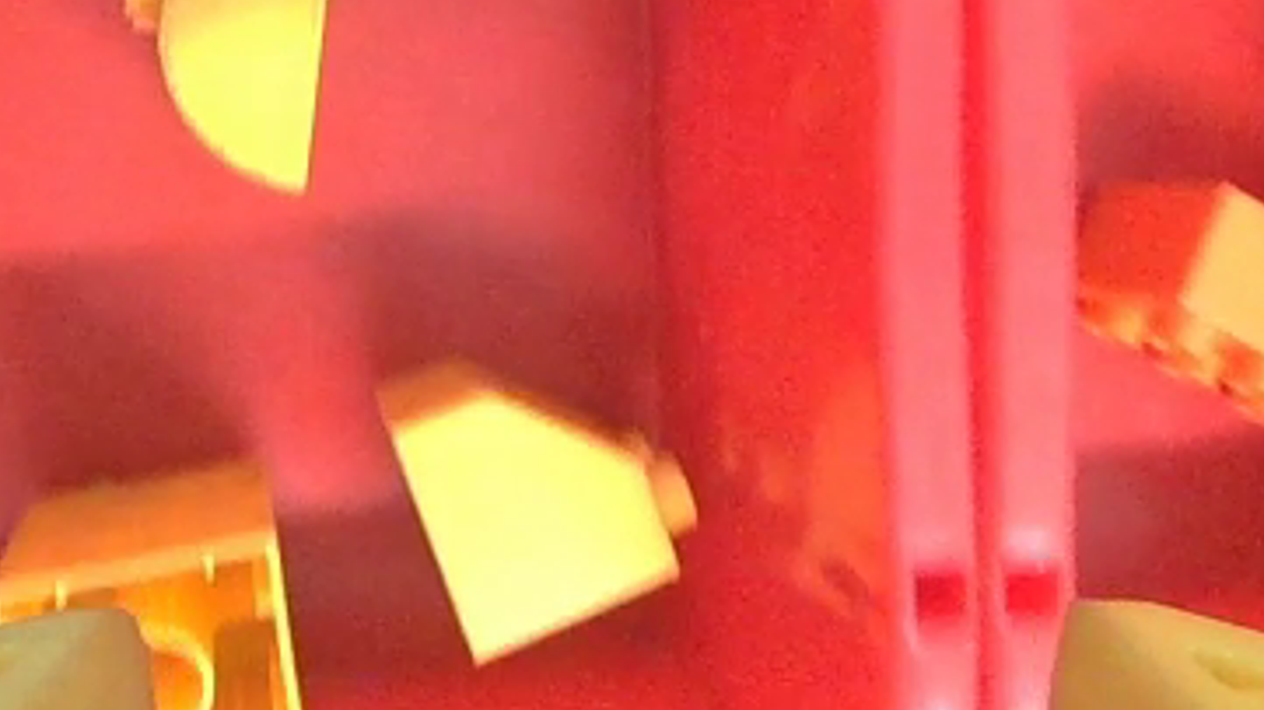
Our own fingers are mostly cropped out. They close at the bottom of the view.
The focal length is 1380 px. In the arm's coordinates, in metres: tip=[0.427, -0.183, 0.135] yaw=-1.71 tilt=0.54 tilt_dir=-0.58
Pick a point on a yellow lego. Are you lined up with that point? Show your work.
Yellow lego: pixel (166, 550)
Where the gripper would land: (434, 479)
Offset right in the picture: about -0.032 m
Offset up in the picture: about -0.005 m
Picture right, in the arm's axes = (cos(yaw), sin(yaw)) = (cos(-1.71), sin(-1.71)) = (-0.139, -0.990)
Picture up, in the arm's axes = (-sin(yaw), cos(yaw)) = (0.990, -0.139)
Move = offset right * picture right + offset up * picture up = -0.032 * (-0.139, -0.990) + (-0.005) * (0.990, -0.139) = (-0.001, 0.032) m
New position = tip + move = (0.427, -0.183) + (-0.001, 0.032) = (0.426, -0.151) m
Distance to move = sqrt((-0.001)^2 + 0.032^2) = 0.032 m
Lined up (within 0.02 m)? 0.032 >= 0.02, so no
